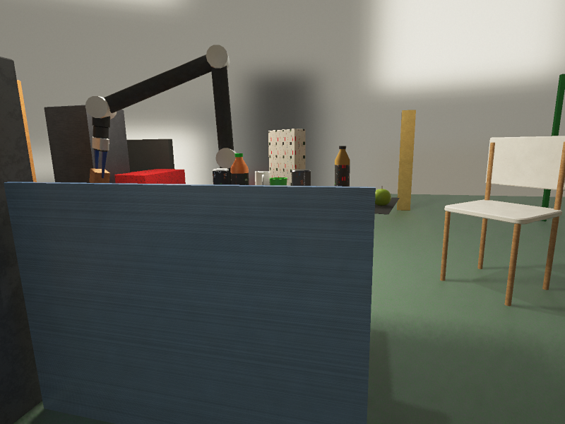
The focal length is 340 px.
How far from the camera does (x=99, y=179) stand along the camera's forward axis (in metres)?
1.356

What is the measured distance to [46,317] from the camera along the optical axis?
1032mm

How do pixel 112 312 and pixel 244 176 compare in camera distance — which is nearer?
pixel 112 312

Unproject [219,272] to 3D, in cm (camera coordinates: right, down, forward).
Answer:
(-15.7, 15.1, 85.5)

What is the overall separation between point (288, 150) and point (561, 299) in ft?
5.497

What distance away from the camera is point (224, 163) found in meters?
1.360

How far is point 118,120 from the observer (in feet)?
8.112

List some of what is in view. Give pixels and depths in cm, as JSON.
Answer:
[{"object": "box", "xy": [286, 152], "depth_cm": 140.5}, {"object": "bottle", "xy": [342, 168], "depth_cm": 144.8}, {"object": "cube", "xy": [98, 176], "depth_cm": 134.9}]

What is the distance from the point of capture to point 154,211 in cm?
86.7

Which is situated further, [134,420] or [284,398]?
[134,420]

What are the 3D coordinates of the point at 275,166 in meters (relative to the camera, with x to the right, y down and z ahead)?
(-0.032, -0.199, 1.492)

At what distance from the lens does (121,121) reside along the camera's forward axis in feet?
8.228

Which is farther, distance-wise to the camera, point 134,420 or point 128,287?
point 134,420

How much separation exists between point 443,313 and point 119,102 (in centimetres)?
173.5

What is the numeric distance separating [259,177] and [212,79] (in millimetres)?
459

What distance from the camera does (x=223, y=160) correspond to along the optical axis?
1.357 m

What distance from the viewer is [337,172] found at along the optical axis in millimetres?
1462

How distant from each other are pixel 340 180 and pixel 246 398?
90.5cm
